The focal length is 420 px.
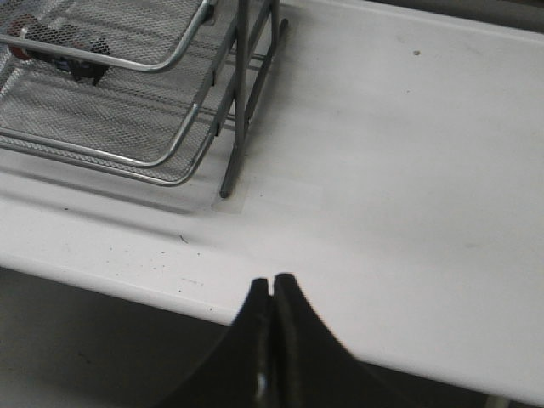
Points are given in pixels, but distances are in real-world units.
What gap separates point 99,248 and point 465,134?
0.402 metres

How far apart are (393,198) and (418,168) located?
0.050m

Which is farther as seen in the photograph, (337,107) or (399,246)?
(337,107)

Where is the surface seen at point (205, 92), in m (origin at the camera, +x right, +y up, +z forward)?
(-0.048, 0.076, 0.314)

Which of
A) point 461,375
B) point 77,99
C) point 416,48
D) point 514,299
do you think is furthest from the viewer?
point 416,48

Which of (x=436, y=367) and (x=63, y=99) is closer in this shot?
(x=436, y=367)

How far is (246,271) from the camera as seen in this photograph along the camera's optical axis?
37.9cm

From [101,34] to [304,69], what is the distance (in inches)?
10.97

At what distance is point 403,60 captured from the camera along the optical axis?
0.533 m

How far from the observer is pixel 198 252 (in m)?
0.387

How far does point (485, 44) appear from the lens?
1.814ft

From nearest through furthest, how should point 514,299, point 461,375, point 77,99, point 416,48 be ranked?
point 461,375 → point 514,299 → point 77,99 → point 416,48

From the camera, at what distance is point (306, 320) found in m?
0.086

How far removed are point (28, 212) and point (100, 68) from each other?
0.526 feet

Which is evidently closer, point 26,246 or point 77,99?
point 26,246

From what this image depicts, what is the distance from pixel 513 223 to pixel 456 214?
56mm

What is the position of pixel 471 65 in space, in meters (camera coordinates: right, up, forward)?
(0.254, 0.161, 0.531)

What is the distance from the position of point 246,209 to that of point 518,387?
0.890 ft

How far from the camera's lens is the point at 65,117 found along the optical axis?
1.494 ft

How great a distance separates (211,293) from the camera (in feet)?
1.205

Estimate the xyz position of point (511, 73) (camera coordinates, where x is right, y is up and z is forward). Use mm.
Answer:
(302, 151, 527)

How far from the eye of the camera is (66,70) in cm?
35.1

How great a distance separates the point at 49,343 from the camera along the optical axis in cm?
101.1
